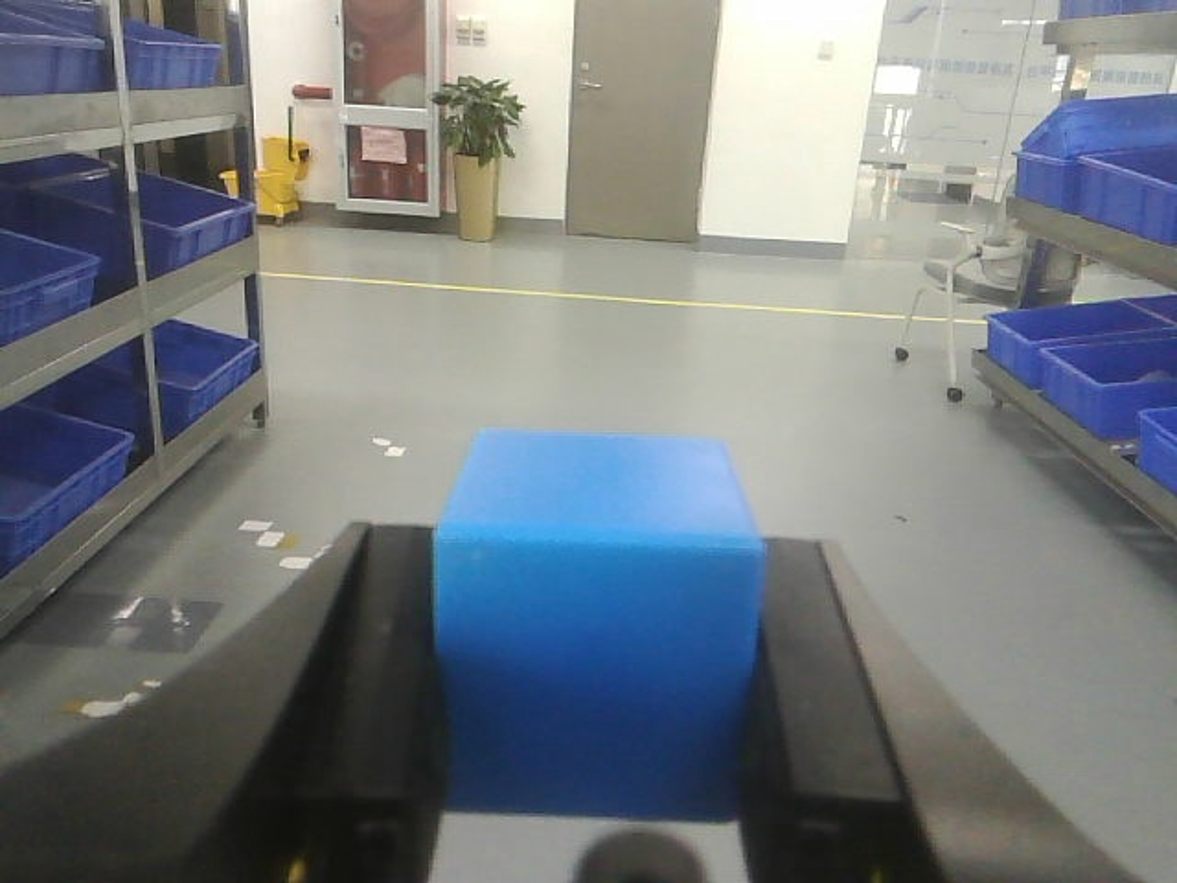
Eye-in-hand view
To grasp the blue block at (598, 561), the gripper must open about 1.3 inches.
